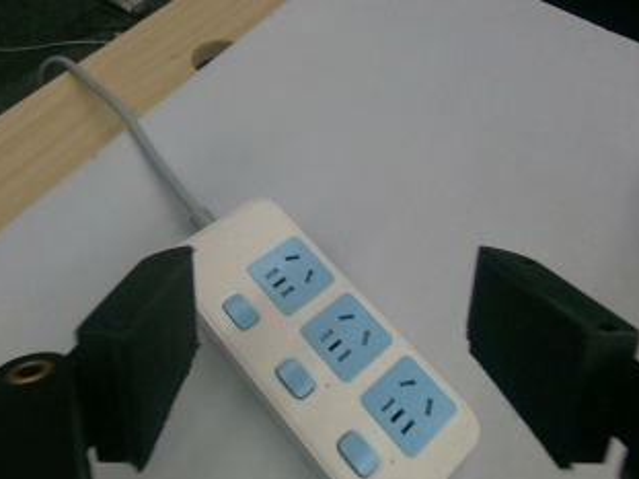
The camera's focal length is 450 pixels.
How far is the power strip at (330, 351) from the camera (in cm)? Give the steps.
True size ≈ 7.2 cm
Opposite edges: (268, 409), (376, 309)
Size in the image = √((376 - 268)² + (409 - 309)²) = 147 px
Distance from the camera = focal length · true size / size in the image = 450 · 7.2 / 147 = 22.0 cm
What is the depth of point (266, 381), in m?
0.205
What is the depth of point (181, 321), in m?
0.091
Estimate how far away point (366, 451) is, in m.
0.193
